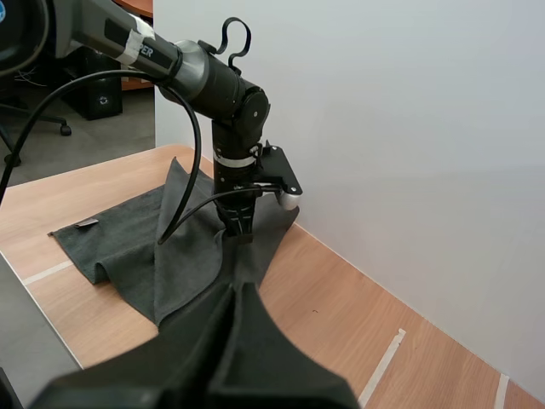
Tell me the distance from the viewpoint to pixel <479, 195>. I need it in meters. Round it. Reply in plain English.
From where the picture was taken, pixel <479, 195> is about 0.46 meters away.
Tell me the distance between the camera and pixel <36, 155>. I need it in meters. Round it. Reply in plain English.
The estimated depth of pixel <36, 155> from the camera is 1.71 meters.
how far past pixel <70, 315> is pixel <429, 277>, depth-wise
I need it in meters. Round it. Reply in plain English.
The depth of pixel <429, 277> minus the depth of pixel <70, 315> comes out to 0.12 meters.
